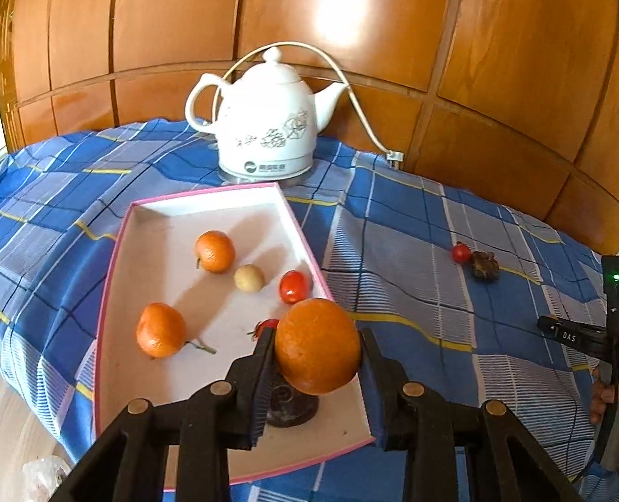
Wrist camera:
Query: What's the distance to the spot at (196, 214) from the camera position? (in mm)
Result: Roughly 326 mm from the viewpoint.
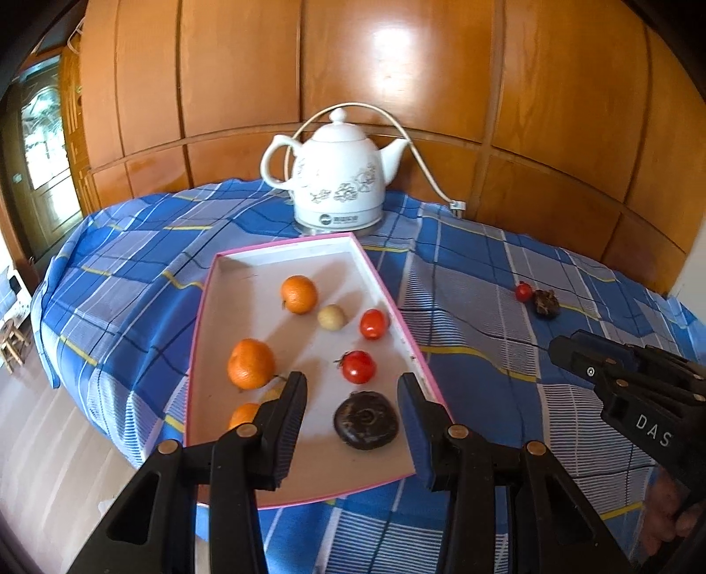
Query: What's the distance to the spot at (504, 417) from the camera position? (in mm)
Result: Roughly 194 mm from the viewpoint.
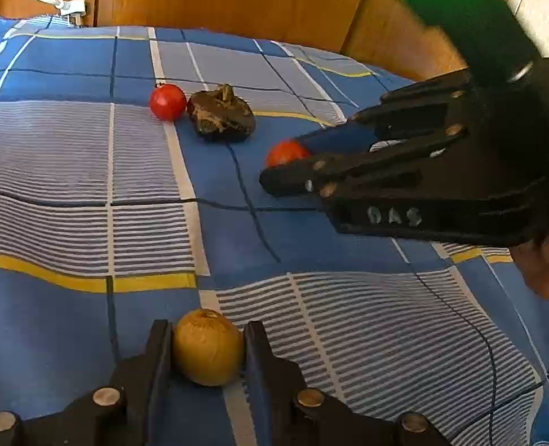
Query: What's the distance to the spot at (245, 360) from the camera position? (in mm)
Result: Roughly 109 mm from the viewpoint.
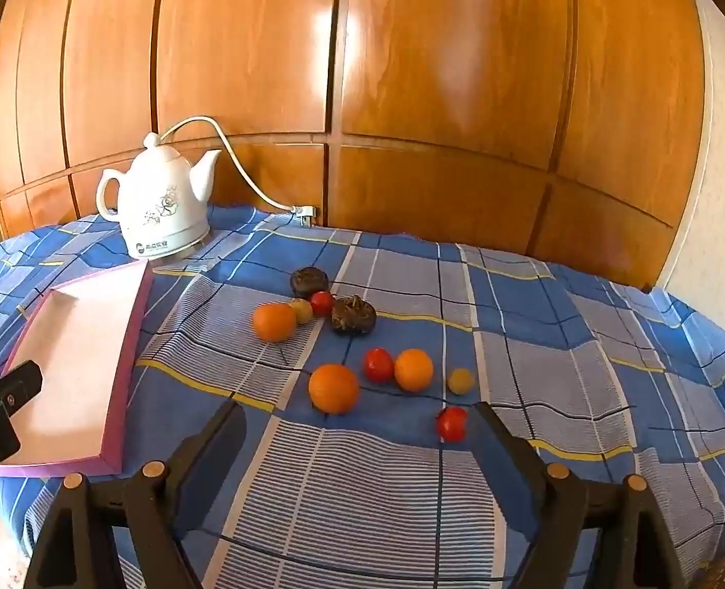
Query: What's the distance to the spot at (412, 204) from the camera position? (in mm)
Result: Roughly 530 mm from the viewpoint.
